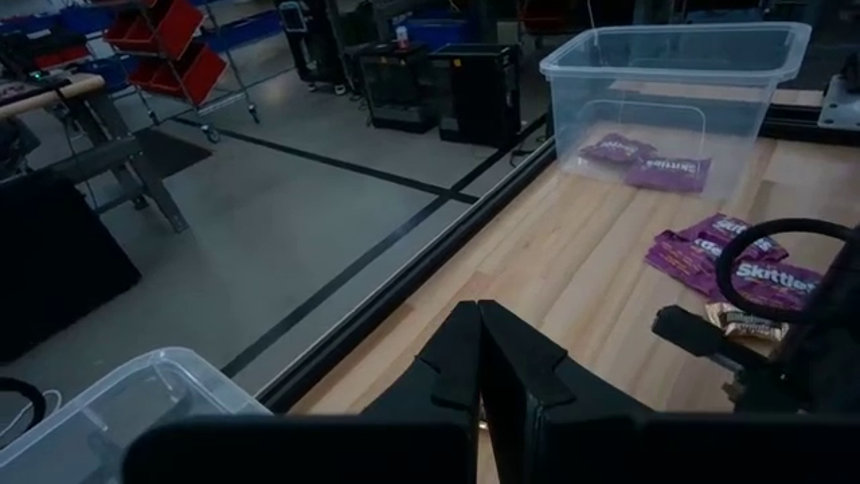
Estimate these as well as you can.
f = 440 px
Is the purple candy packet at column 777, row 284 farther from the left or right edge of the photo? left
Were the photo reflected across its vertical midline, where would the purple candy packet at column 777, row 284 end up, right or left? left
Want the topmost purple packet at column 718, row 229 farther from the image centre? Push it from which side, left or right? left
